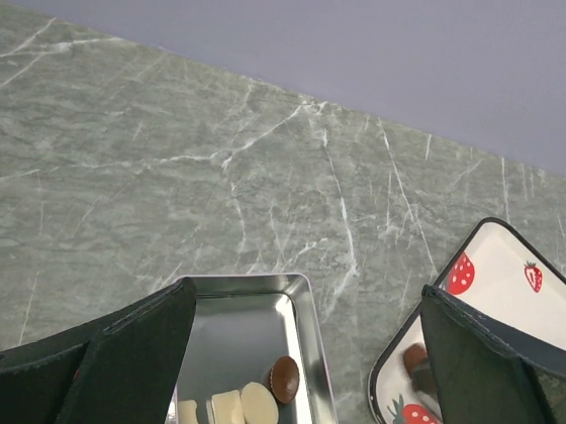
Prompt: I'm curious how long the chocolate located at (284, 374) is. I need it in m. Answer in JSON.
Response: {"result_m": 0.037}

Prompt: Which of the strawberry tray located at (497, 273) and the chocolate located at (284, 374) is the camera farther from? Answer in JSON.
Response: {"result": "strawberry tray"}

Prompt: Estimate the chocolate located at (284, 374)'s real width, not how big it looks in the image. I need it in m. Answer in JSON.
Response: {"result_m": 0.026}

